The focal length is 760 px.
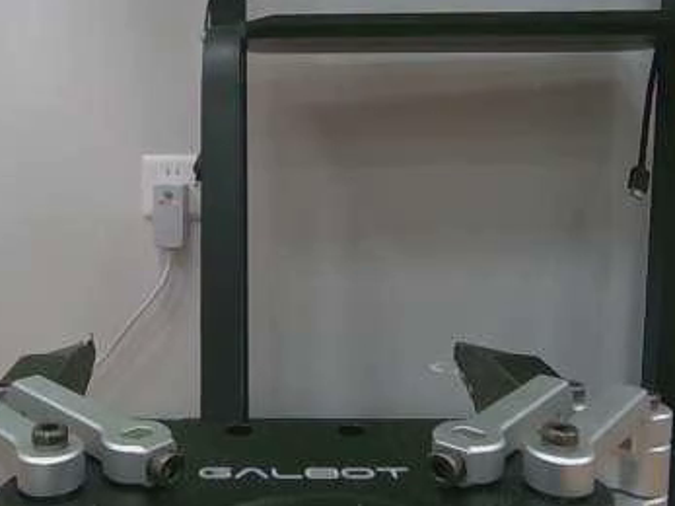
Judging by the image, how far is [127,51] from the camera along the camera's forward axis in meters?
0.967

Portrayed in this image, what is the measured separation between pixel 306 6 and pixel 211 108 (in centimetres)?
30.6

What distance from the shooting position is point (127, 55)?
968mm

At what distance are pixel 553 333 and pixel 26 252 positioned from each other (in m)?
0.728

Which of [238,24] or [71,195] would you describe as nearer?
[238,24]

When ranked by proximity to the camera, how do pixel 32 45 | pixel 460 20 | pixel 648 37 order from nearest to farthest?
pixel 460 20
pixel 648 37
pixel 32 45

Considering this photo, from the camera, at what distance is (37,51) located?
3.151 ft

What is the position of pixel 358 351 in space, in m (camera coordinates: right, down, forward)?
(0.026, 0.133, 1.069)

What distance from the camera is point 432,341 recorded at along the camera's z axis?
3.518 feet

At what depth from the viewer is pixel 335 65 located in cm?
98.6

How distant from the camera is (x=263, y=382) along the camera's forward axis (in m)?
1.070

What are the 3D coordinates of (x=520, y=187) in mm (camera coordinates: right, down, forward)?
(238, -88, 1034)

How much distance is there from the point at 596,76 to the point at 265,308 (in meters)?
0.528

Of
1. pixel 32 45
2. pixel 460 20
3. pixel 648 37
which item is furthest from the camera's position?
pixel 32 45

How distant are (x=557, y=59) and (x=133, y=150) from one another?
1.863ft

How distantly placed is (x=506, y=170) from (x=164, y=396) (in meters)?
0.561

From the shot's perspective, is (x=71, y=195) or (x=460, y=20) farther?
(x=71, y=195)

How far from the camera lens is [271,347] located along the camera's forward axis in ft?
3.482

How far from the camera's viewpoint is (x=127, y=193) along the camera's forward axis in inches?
39.68

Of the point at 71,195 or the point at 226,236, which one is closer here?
the point at 226,236

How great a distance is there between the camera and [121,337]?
41.31 inches

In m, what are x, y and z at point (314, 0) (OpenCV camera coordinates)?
(-0.030, -0.327, 0.967)

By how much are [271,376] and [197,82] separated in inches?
16.35
